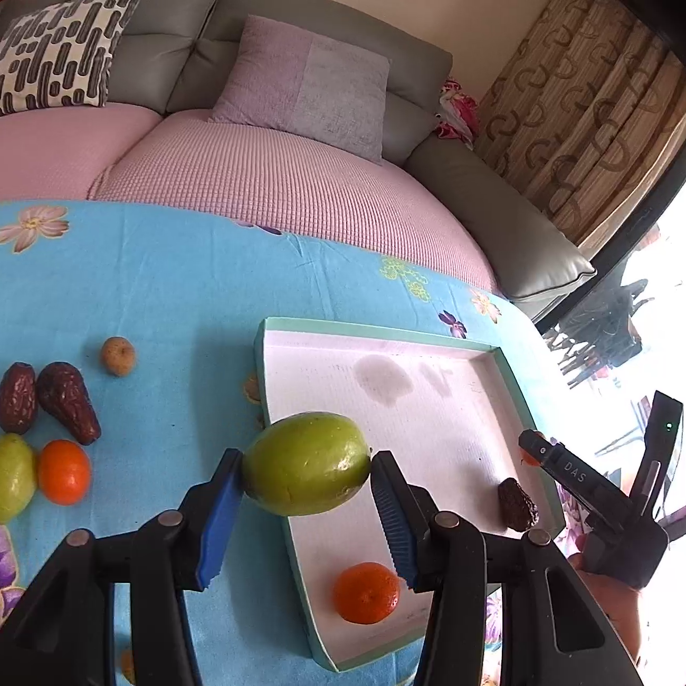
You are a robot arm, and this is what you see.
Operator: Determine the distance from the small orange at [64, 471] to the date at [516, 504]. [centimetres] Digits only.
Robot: 33.2
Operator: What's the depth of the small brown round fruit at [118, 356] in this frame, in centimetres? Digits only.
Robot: 17.9
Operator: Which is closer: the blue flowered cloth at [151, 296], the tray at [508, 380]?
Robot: blue flowered cloth
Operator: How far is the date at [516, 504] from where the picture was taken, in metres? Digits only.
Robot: 0.225
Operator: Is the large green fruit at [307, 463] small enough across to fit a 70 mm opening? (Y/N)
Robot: Y
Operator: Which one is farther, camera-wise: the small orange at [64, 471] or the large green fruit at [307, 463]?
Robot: small orange
